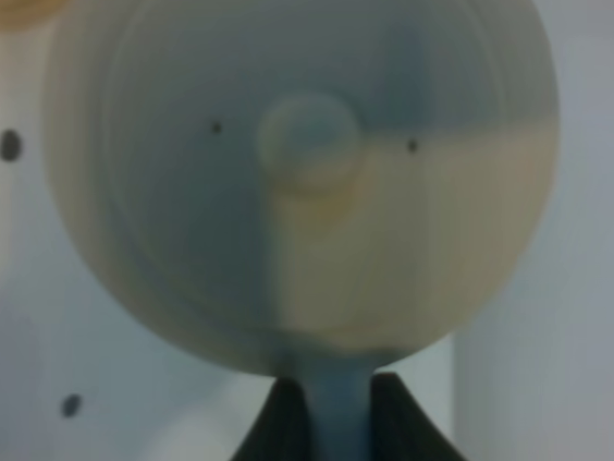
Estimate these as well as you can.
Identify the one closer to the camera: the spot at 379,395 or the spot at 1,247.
The spot at 379,395 is closer to the camera.
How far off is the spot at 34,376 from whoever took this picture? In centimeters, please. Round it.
Close to 21cm.
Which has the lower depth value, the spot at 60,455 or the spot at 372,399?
The spot at 372,399.
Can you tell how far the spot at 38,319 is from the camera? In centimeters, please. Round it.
I'd say 21cm.
